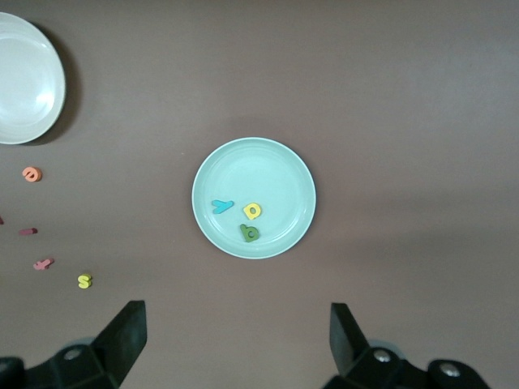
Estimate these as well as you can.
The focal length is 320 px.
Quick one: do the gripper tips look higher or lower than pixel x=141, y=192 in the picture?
The gripper tips are lower in the picture.
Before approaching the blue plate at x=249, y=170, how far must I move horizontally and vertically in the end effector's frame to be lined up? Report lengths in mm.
It's 6 millimetres left and 60 millimetres up.
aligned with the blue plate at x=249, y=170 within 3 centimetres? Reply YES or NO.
NO
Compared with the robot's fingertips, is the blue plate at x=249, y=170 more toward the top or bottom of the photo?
The blue plate at x=249, y=170 is nearer the top of the photo than the robot's fingertips.
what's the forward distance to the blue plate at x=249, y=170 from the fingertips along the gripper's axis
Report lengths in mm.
Something like 360 millimetres.
